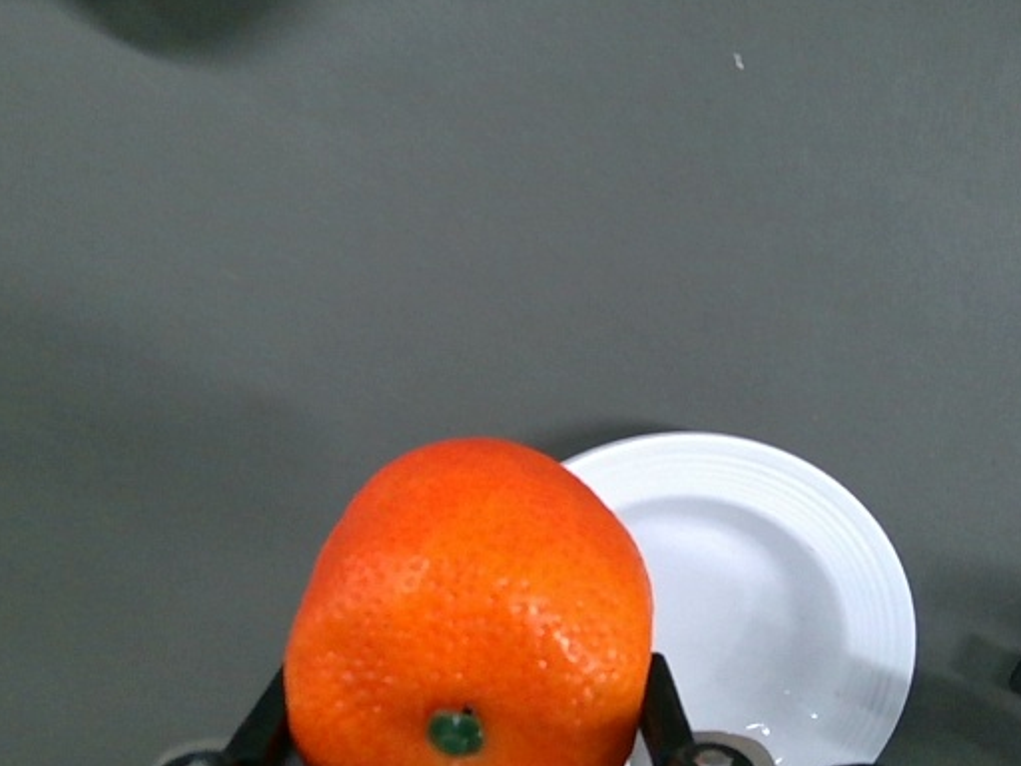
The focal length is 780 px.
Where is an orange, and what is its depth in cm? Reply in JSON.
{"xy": [473, 627], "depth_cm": 11.6}
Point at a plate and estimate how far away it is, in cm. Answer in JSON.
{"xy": [784, 611], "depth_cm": 36.6}
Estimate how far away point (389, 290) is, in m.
0.352
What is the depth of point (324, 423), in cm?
36.6
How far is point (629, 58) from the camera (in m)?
0.328
